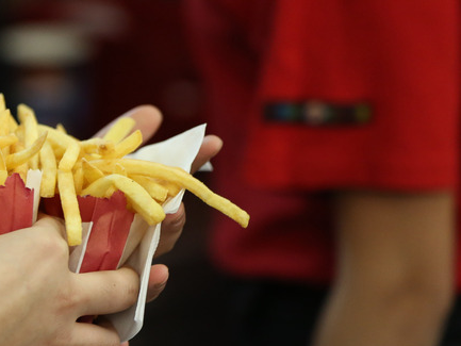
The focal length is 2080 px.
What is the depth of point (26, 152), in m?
1.103
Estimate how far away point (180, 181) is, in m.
1.115
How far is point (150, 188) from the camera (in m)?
1.119
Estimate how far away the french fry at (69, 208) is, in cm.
108.6
